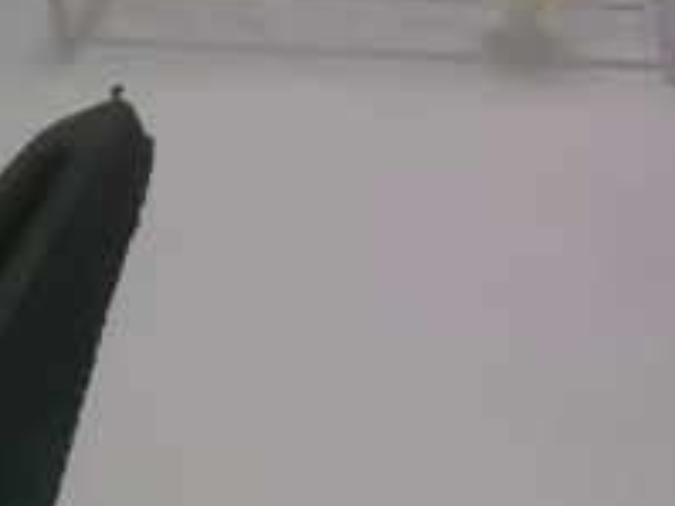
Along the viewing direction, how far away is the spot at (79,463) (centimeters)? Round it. Roughly 29 cm
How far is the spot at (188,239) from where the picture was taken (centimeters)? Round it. Roughly 35 cm
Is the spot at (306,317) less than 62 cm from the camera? Yes
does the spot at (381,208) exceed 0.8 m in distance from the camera No
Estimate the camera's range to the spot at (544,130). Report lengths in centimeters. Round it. Roughly 38 cm
